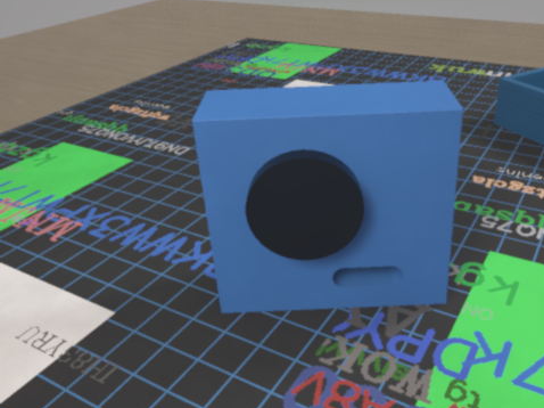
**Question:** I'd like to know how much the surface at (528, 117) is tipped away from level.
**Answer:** ~90°

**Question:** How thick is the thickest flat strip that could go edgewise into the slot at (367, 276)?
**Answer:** ~1.1 cm

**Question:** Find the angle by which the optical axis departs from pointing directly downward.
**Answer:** ~60°

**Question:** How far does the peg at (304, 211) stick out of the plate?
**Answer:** ~0.8 cm

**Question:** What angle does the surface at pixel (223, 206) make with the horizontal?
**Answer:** ~90°

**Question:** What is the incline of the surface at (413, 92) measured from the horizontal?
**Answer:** ~0°

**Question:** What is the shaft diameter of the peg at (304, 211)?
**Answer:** ~5.1 cm

